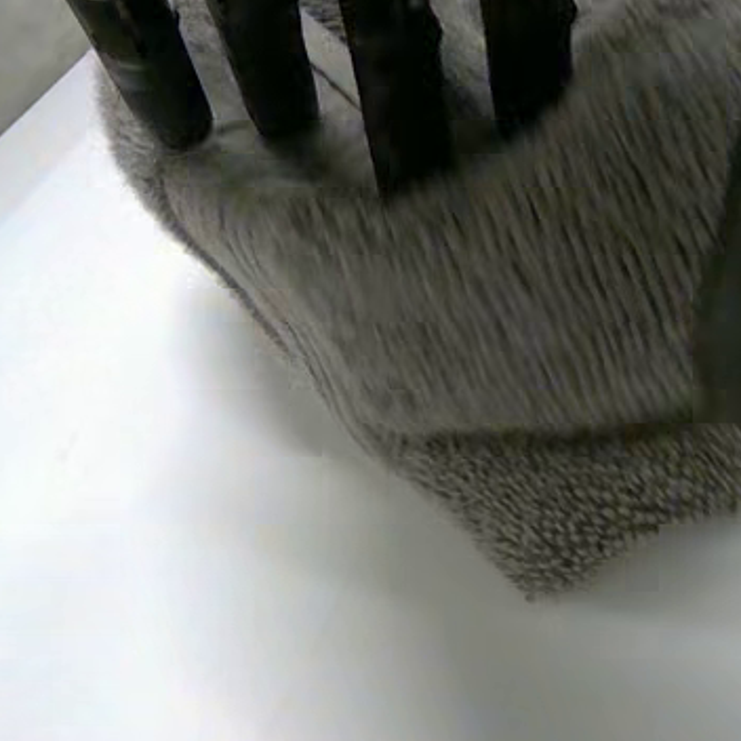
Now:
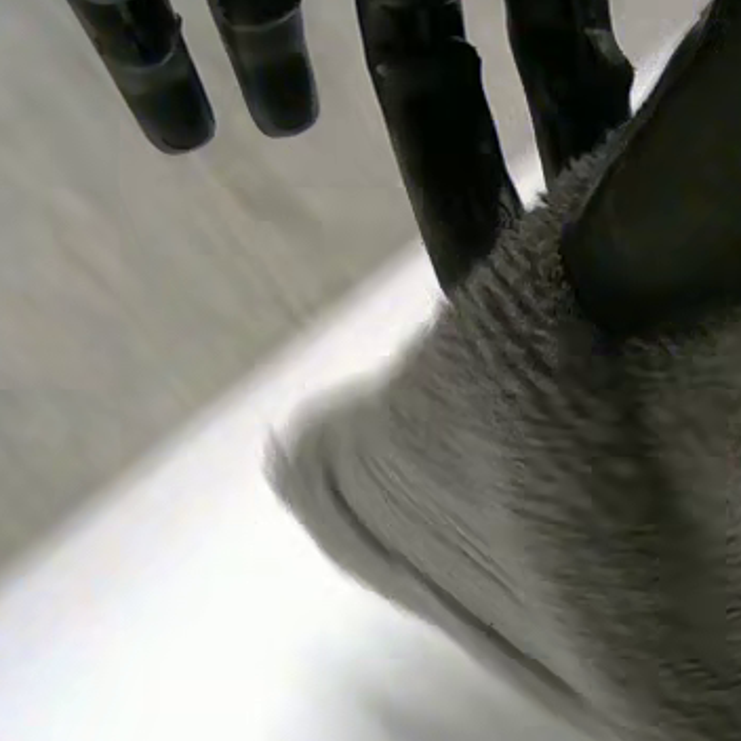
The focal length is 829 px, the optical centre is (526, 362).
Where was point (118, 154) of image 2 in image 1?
out of view
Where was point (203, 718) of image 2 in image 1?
out of view
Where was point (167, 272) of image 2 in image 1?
out of view
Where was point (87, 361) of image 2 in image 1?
out of view
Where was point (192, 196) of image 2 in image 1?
out of view
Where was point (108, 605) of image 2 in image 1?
out of view
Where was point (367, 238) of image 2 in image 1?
out of view
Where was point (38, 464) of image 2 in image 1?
out of view
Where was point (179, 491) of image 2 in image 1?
out of view
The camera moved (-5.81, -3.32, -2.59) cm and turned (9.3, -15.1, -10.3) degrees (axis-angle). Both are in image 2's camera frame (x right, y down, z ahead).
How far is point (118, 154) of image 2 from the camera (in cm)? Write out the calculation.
Match in image 1: out of view, so can't triangulate
Depth ≈ 59.2 cm
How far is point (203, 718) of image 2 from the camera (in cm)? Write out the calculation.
Match in image 1: out of view, so can't triangulate
Depth ≈ 33.9 cm
